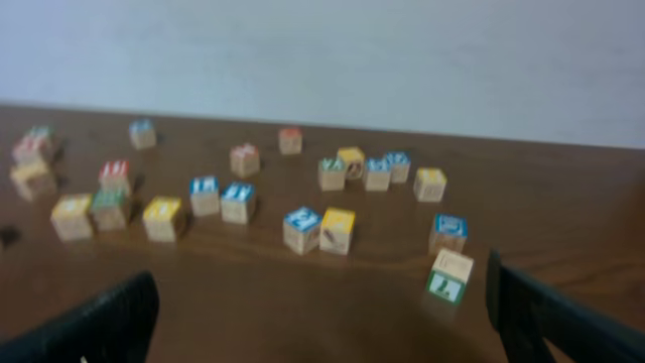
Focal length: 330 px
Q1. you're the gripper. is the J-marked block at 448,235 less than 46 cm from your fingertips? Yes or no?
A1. Yes.

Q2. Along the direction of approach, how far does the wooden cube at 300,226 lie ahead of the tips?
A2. 20.4 cm.

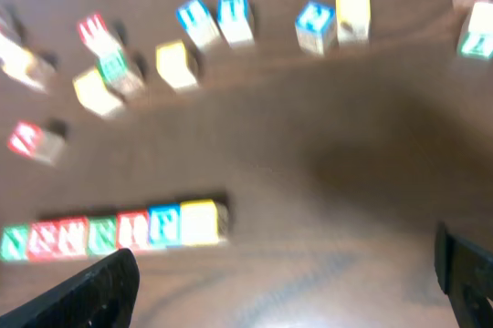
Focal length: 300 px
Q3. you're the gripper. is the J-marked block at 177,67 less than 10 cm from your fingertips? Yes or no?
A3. No.

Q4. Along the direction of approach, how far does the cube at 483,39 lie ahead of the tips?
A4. 19.7 cm.

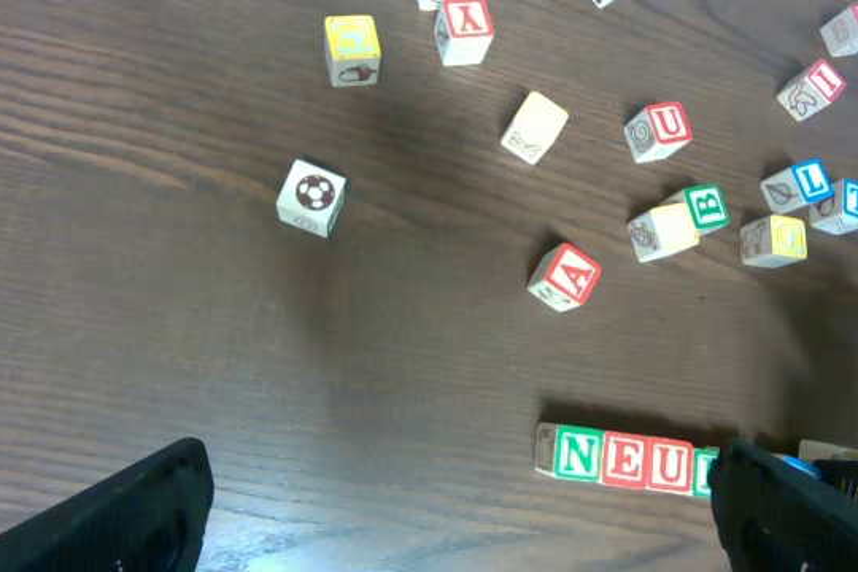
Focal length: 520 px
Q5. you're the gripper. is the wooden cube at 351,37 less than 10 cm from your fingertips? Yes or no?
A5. No.

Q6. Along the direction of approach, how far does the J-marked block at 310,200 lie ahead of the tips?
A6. 20.9 cm.

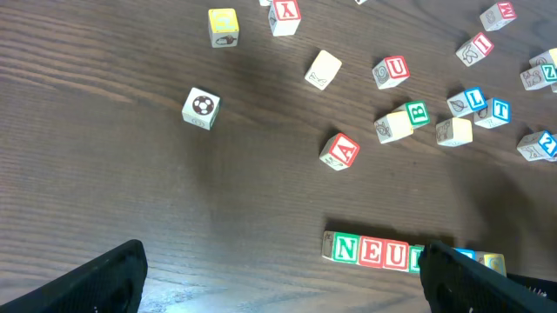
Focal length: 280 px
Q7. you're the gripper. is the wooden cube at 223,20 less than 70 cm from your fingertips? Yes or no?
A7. Yes.

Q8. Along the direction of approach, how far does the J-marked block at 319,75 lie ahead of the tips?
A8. 27.7 cm.

